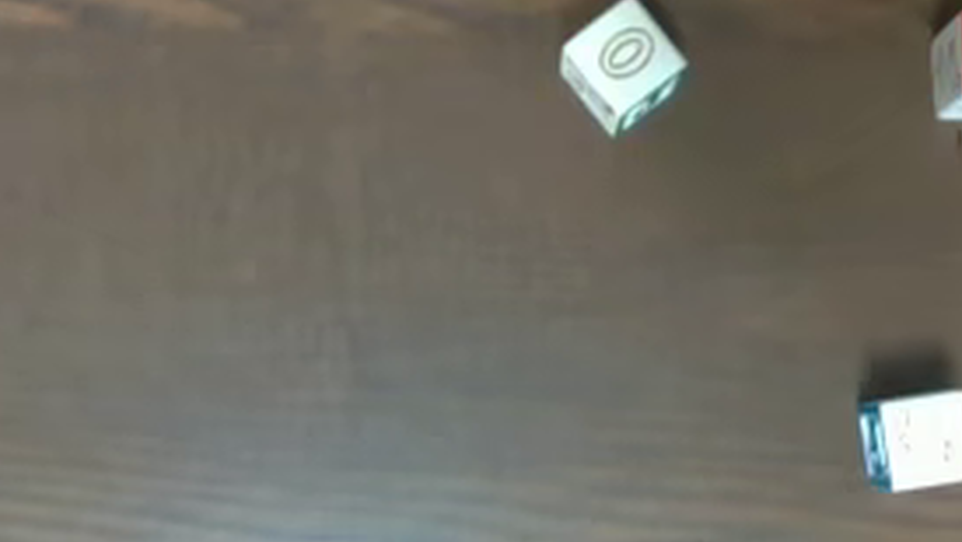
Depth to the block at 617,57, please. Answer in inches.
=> roughly 14.8 in
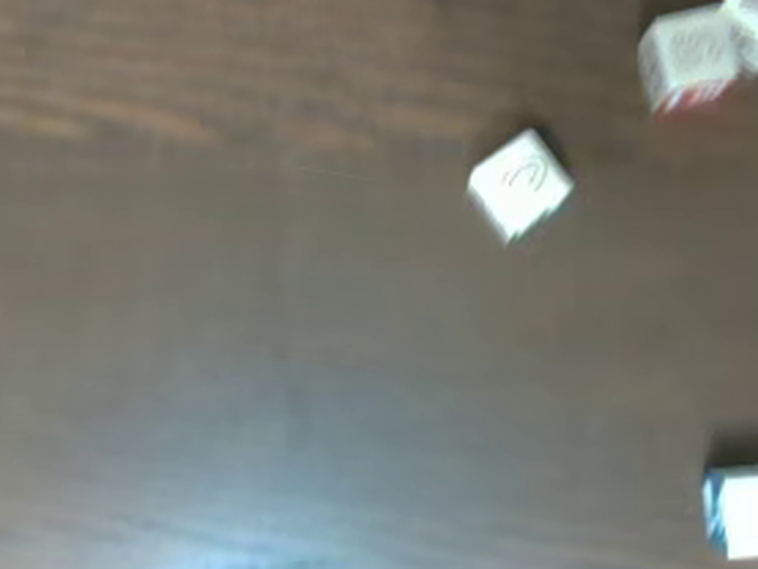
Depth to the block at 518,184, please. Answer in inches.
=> roughly 14.2 in
